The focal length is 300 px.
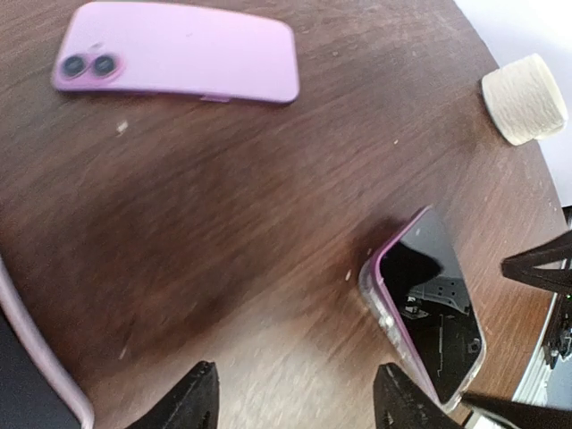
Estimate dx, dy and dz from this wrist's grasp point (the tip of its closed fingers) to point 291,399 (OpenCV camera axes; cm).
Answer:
(-0.2, 4.4, 5.5)

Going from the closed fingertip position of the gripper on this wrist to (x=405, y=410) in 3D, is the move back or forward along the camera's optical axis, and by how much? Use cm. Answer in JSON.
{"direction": "back", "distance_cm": 2.9}

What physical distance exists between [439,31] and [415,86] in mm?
143

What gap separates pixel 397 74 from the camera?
9.06 inches

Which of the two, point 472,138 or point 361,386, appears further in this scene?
point 472,138

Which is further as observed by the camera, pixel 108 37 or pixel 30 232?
pixel 108 37

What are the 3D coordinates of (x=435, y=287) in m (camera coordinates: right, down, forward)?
(0.094, 0.042, 0.181)

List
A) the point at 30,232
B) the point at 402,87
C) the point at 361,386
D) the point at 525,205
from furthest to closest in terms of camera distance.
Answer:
the point at 525,205 → the point at 402,87 → the point at 361,386 → the point at 30,232

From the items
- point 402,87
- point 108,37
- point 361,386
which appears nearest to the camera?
point 108,37

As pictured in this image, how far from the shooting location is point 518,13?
32.3cm

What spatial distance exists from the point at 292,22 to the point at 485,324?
1.007 feet

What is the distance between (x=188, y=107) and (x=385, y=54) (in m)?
0.181

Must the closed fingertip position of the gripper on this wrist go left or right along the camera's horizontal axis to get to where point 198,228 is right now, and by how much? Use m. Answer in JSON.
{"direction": "left", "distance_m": 0.048}

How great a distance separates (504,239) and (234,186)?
28.0cm

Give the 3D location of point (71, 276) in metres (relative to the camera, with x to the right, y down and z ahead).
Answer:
(-0.104, 0.025, 0.113)

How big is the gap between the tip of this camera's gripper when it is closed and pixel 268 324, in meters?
0.059

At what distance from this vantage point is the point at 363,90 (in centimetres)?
20.8

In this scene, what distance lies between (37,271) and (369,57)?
26.9 cm

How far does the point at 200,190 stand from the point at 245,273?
0.048 metres

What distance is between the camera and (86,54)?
0.121 meters

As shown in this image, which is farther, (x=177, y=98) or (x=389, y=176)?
(x=389, y=176)

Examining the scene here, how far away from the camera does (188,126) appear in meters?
0.149

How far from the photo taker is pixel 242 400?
137mm

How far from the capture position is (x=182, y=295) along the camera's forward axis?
0.135 m

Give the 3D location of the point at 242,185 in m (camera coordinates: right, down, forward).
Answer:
(-0.027, -0.020, 0.157)

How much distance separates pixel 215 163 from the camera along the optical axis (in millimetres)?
153

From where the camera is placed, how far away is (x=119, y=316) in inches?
4.74
